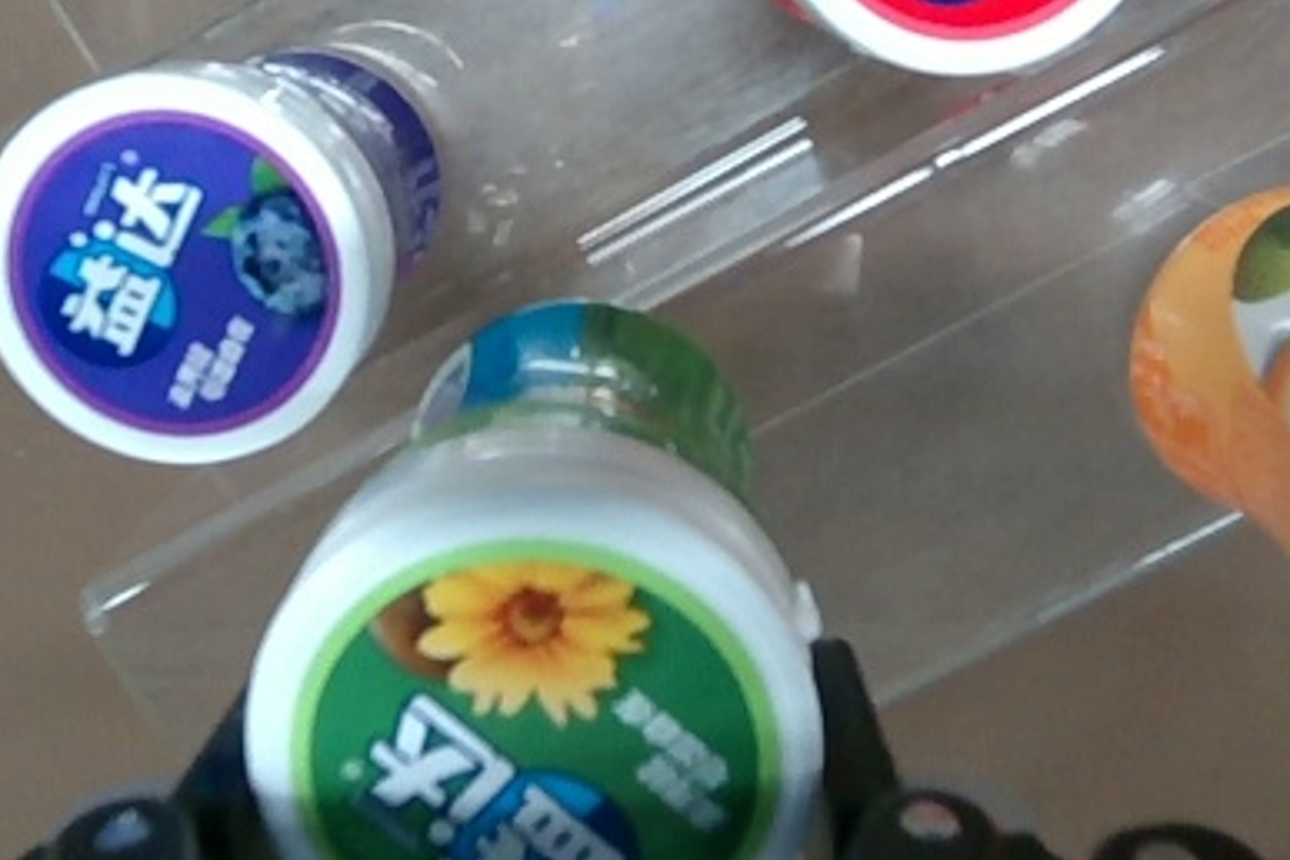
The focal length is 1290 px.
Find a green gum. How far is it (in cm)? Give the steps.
Position in the image: (538, 731)
Opposite edges: (341, 515), (801, 850)
Span in pixels = sqrt((801 - 341)**2 + (850 - 515)**2) = 569 px
True span ~ 5.4 cm
Depth = focal length * true span / span in pixels = 1290 * 5.4 / 569 = 12.2 cm
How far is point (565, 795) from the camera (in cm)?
11.9
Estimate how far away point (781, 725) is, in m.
0.118
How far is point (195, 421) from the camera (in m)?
0.178
